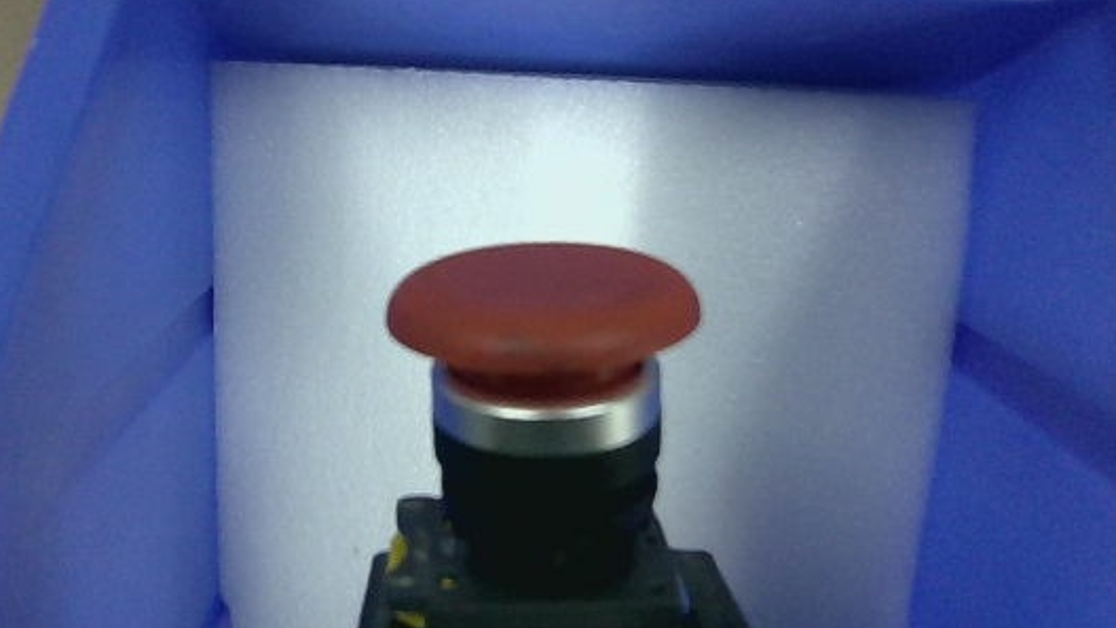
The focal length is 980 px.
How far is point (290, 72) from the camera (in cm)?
21.9
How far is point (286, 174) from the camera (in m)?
0.22
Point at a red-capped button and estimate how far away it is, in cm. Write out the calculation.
Position in the image: (533, 322)
Edge pixels: (387, 322), (698, 322)
Span in pixels = 698 − 387 = 311 px
Physical span ≈ 4.2 cm
Depth = focal length × physical span / span in pixels = 980 × 4.2 / 311 = 13.2 cm
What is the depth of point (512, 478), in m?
0.12
